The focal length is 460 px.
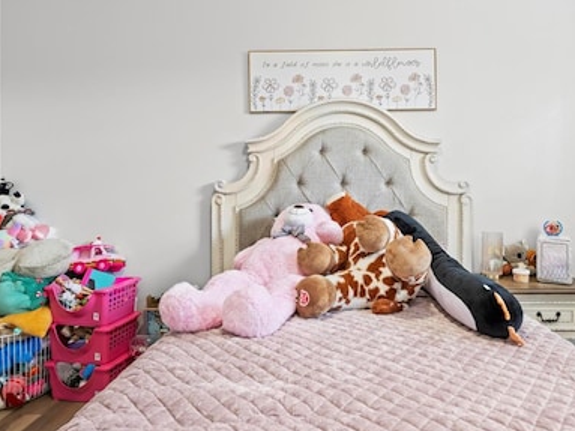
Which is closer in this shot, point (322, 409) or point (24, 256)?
point (322, 409)

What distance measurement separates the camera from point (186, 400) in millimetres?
1127

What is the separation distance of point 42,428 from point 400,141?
220cm

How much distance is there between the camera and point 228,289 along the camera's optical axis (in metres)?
1.94

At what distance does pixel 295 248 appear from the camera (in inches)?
83.9

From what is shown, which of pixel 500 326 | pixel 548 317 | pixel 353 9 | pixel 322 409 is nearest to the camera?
pixel 322 409

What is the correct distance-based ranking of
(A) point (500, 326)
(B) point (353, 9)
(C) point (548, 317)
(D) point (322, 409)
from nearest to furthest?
(D) point (322, 409)
(A) point (500, 326)
(C) point (548, 317)
(B) point (353, 9)

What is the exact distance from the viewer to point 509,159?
8.08ft

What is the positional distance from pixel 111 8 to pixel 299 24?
3.52 feet

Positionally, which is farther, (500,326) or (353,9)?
(353,9)

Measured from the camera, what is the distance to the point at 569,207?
2440 millimetres

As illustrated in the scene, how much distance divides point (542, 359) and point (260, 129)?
73.6 inches

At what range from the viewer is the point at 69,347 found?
2.51m

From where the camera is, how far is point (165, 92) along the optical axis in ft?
8.82

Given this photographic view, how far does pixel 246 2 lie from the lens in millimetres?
2607

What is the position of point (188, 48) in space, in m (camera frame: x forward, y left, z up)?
(2.66, 0.55, 0.96)

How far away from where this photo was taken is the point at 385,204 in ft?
8.05

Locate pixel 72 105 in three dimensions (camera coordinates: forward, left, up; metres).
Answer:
(2.77, 1.21, 0.63)

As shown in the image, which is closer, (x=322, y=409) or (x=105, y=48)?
(x=322, y=409)

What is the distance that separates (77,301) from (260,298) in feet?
4.15

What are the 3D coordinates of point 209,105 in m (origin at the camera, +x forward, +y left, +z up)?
(2.66, 0.43, 0.63)

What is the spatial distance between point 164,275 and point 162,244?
0.18 meters

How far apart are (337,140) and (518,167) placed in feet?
3.46
